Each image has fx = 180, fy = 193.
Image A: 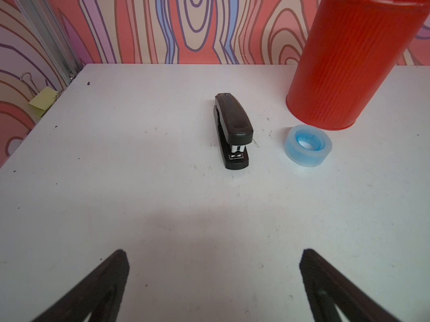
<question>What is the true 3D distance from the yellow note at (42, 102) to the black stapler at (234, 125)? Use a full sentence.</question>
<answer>The direct distance between the yellow note at (42, 102) and the black stapler at (234, 125) works out to 33.5 cm.</answer>
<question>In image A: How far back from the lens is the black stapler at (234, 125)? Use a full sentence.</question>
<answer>Seen from the camera, the black stapler at (234, 125) lies at a depth of 19.3 cm.</answer>
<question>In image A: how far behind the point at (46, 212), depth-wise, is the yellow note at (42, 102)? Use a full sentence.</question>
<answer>How much farther the yellow note at (42, 102) is than the point at (46, 212) from the camera: 12.3 cm.</answer>
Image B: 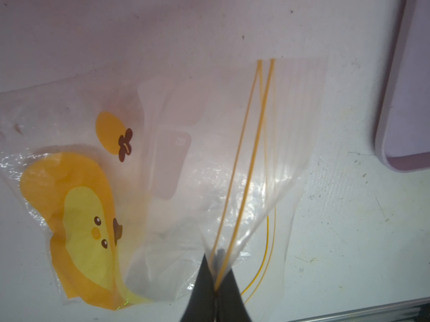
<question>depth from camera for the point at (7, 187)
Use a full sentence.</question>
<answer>The camera depth at the point at (7, 187) is 14.7 cm.</answer>
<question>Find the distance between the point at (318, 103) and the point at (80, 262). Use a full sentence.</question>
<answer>As the crow flies, the point at (318, 103) to the point at (80, 262) is 25.0 cm.</answer>
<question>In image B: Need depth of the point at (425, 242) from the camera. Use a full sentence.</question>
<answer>From where the picture was taken, the point at (425, 242) is about 23.5 cm away.</answer>
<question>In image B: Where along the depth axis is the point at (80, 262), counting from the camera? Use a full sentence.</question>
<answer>Relative to the camera, the point at (80, 262) sits at a depth of 16.8 cm.</answer>
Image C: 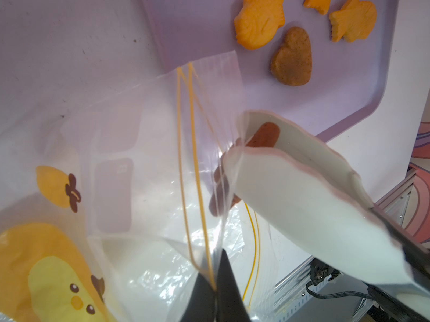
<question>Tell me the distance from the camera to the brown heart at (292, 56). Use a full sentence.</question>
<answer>The brown heart at (292, 56) lies at roughly 18.4 cm from the camera.</answer>
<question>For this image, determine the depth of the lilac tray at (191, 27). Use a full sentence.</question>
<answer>The lilac tray at (191, 27) has a depth from the camera of 14.2 cm.</answer>
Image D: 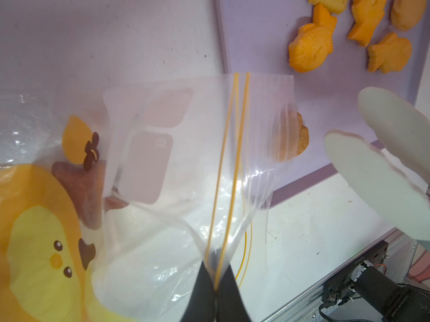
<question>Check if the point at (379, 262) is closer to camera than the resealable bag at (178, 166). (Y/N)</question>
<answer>N</answer>
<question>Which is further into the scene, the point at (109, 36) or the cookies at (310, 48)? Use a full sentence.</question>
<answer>Given the point at (109, 36) and the cookies at (310, 48), the farther one from the lens is the cookies at (310, 48).</answer>
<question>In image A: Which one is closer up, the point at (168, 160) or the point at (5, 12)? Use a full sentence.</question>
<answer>Looking at the point at (168, 160) and the point at (5, 12), the camera sits closer to the point at (168, 160).</answer>
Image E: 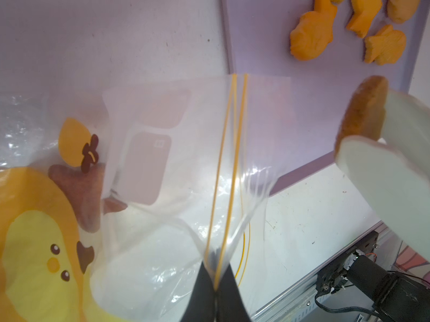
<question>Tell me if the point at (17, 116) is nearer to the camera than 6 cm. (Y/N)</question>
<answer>N</answer>
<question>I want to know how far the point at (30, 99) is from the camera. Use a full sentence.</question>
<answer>The image puts the point at (30, 99) at a depth of 10.7 cm.</answer>
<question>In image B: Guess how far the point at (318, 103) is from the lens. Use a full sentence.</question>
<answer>The point at (318, 103) sits 15.1 cm from the camera.</answer>
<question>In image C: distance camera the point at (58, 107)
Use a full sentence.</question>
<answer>The point at (58, 107) has a depth from the camera of 12.0 cm.</answer>
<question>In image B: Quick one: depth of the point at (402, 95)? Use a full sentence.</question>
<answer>The point at (402, 95) sits 15.5 cm from the camera.</answer>
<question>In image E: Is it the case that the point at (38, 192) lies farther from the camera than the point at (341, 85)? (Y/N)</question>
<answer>N</answer>
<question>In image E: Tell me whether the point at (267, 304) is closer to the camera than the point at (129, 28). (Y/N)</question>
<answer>N</answer>
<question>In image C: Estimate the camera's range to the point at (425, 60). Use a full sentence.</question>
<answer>The range from the camera to the point at (425, 60) is 33.5 cm.</answer>
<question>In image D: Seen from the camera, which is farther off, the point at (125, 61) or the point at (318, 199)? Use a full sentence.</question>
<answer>Comparing the point at (318, 199) and the point at (125, 61), the more distant object is the point at (318, 199).</answer>
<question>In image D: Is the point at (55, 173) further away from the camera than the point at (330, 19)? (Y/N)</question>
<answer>N</answer>
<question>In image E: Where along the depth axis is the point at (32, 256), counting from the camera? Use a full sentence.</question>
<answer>The distance between the camera and the point at (32, 256) comes out to 11.0 cm.</answer>
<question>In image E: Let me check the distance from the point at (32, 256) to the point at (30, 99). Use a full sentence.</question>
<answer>The distance of the point at (32, 256) from the point at (30, 99) is about 9.0 cm.</answer>
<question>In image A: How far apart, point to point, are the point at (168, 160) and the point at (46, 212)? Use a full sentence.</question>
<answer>The segment joining the point at (168, 160) and the point at (46, 212) has a length of 12.7 cm.</answer>
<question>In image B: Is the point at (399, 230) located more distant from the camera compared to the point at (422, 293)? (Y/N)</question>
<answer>N</answer>
